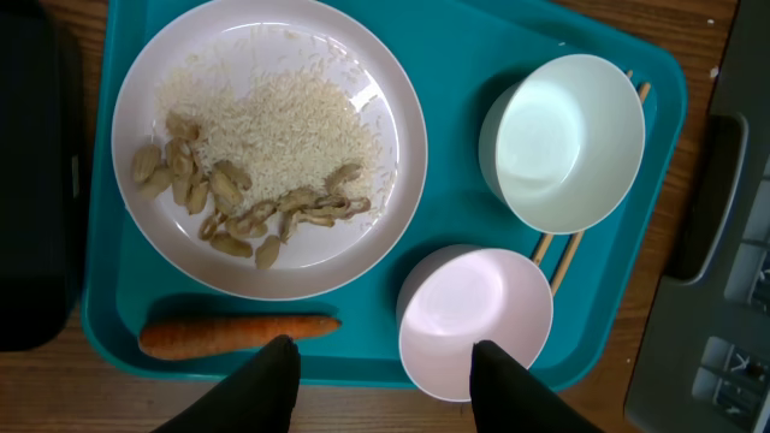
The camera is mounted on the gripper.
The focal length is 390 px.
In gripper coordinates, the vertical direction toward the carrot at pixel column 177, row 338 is down.
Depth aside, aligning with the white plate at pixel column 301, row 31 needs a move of 2.0 inches left and 2.7 inches up.
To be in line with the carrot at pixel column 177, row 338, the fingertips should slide 5.2 inches left.
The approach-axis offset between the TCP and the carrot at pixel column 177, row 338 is 4.6 inches.
